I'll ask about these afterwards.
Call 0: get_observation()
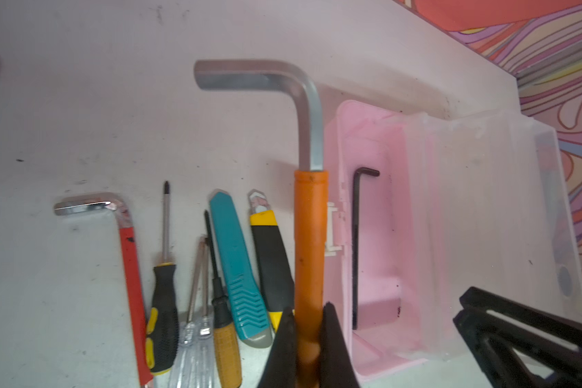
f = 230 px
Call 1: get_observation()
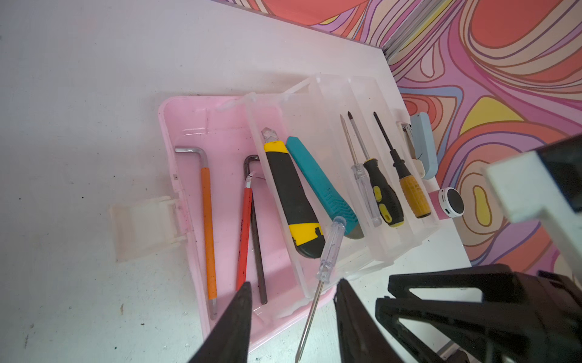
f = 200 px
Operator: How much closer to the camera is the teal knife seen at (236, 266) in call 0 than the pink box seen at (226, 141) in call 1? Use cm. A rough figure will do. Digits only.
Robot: 8
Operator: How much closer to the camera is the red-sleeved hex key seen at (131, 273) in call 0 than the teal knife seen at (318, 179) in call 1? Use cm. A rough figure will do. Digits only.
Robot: 6
